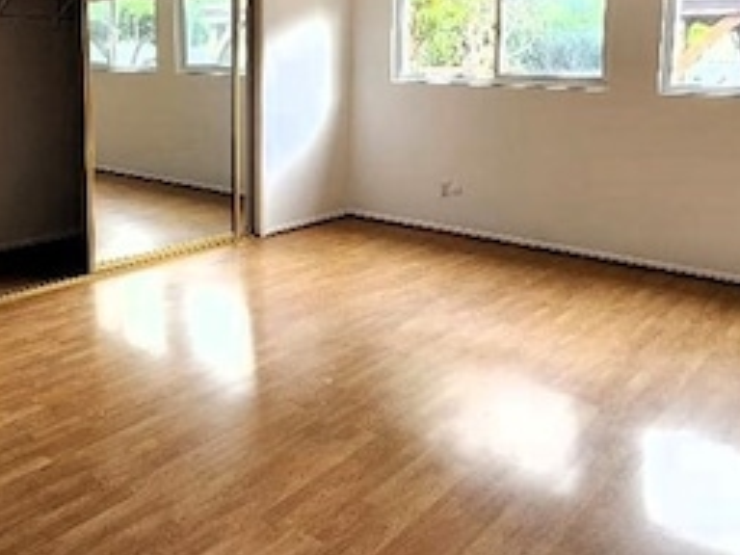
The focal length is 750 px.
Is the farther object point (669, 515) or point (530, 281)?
point (530, 281)

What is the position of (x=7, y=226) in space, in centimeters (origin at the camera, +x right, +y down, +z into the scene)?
(-250, -40, 526)

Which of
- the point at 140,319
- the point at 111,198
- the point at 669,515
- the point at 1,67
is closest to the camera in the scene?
the point at 669,515

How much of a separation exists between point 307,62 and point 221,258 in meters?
1.66

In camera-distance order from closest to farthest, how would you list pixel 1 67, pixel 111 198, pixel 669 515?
pixel 669 515 → pixel 1 67 → pixel 111 198

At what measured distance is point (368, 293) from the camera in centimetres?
441

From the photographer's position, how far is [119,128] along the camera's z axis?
7.51 meters

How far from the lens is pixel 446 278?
15.4 ft

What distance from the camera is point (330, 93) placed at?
5861 millimetres

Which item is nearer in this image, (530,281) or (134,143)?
(530,281)

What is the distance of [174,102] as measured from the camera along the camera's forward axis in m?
7.02

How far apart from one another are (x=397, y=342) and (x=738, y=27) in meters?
2.77

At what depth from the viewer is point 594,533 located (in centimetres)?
232

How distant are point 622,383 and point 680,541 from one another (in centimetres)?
105

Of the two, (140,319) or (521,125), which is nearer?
(140,319)

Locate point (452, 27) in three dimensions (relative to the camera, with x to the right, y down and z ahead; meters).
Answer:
(0.62, -1.92, 5.44)

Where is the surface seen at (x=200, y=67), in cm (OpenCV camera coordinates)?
(-156, -197, 672)

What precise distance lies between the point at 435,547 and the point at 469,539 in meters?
0.11

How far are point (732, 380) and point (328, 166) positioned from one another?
3590 millimetres

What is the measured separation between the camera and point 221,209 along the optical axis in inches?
250

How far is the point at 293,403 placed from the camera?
309 cm

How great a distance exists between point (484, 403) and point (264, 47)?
322 centimetres

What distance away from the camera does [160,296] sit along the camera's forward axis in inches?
172
